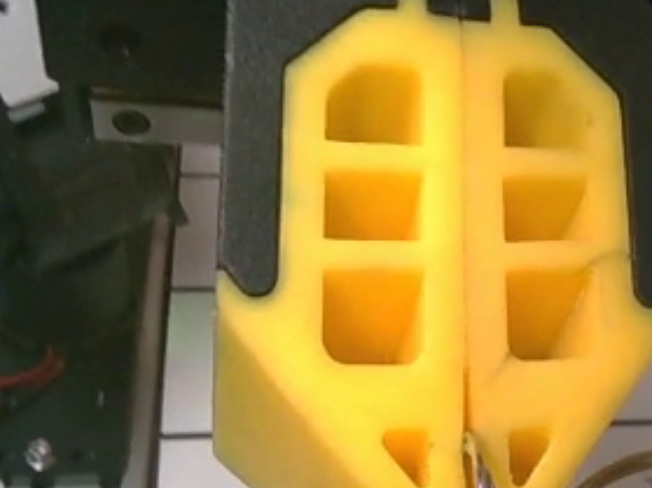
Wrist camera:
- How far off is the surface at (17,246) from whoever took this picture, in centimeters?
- approx. 41.2 cm
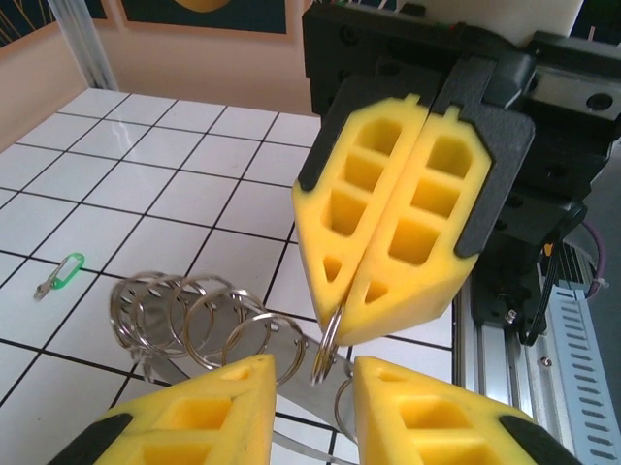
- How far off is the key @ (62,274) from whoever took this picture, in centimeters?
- approx. 44.3 cm
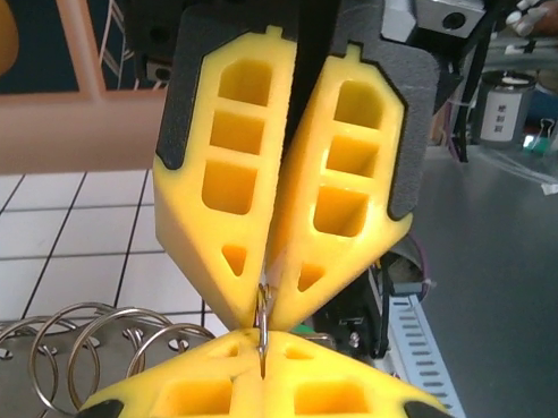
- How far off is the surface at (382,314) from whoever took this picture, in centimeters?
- approx. 49.1 cm
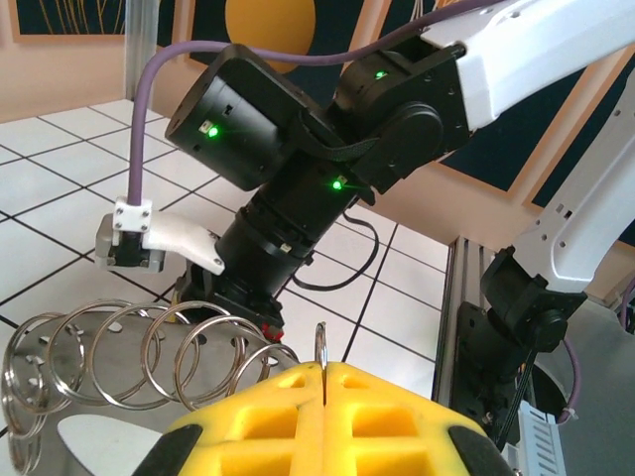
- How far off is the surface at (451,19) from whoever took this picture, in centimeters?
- approx. 23.7 cm
